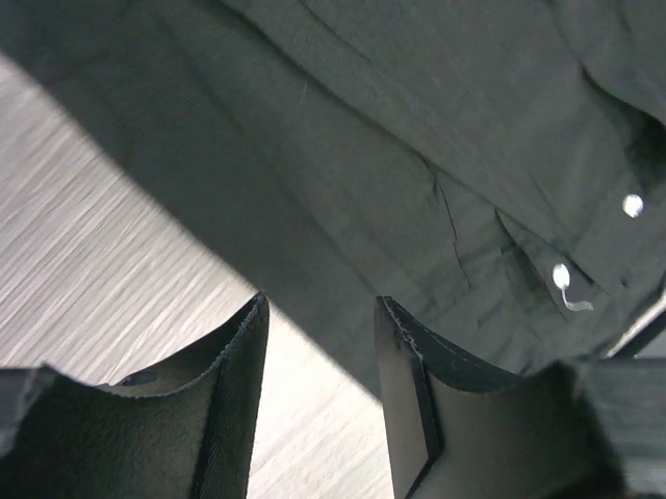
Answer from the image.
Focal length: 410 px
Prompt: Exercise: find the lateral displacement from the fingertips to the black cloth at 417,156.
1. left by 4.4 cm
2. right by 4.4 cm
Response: 2

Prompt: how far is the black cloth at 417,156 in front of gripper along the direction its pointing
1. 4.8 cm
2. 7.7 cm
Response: 2

